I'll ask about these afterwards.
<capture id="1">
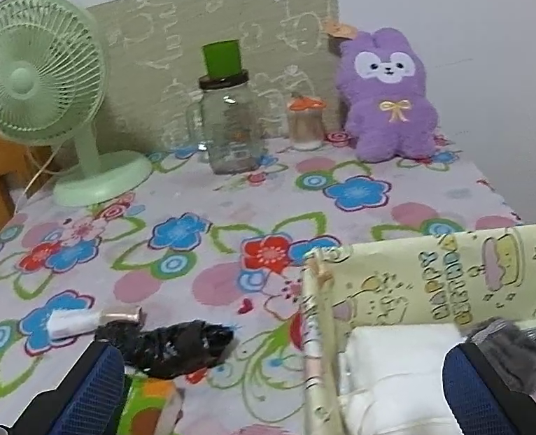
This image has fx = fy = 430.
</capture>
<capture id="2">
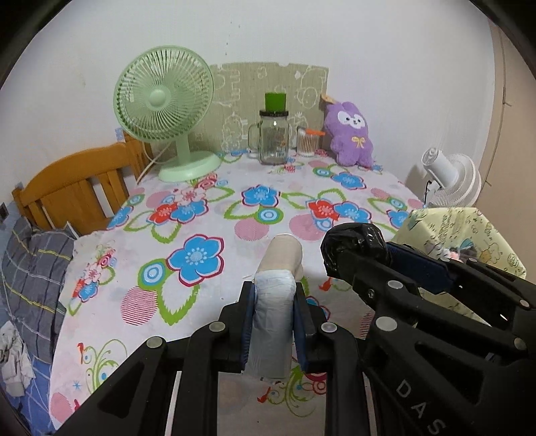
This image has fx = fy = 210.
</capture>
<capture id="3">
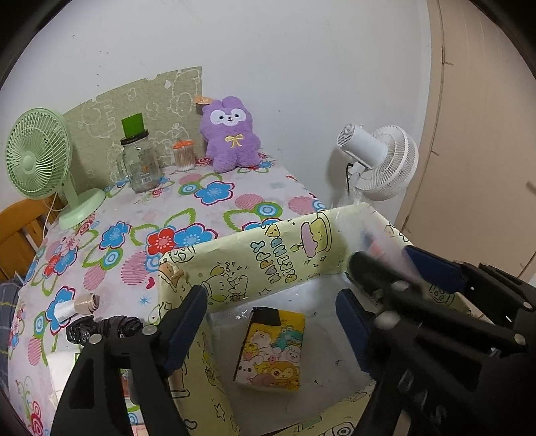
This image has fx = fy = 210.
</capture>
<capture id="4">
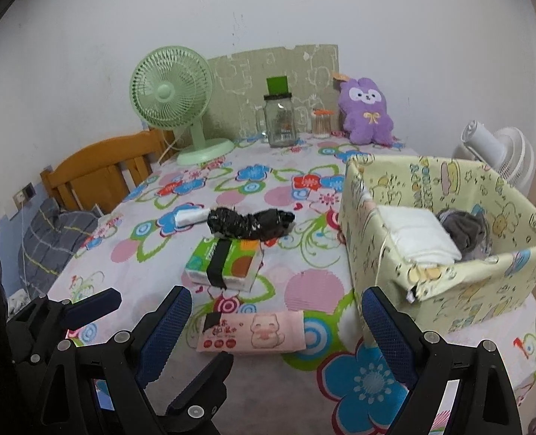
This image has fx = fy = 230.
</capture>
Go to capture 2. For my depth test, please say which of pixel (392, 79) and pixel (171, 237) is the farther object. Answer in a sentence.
Comparing pixel (392, 79) with pixel (171, 237), the object at greater depth is pixel (392, 79).
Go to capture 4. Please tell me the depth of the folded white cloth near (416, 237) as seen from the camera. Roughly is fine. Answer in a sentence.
The range from the camera to the folded white cloth near (416, 237) is 156 millimeters.
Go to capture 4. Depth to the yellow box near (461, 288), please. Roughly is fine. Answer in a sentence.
The yellow box near (461, 288) is at a depth of 90 millimeters.
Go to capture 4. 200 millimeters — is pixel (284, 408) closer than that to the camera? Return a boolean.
True
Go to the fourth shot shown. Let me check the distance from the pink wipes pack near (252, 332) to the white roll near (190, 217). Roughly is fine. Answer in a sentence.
The pink wipes pack near (252, 332) and the white roll near (190, 217) are 209 millimeters apart.
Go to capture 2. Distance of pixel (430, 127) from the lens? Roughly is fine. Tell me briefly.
In camera coordinates, pixel (430, 127) has a depth of 590 millimeters.
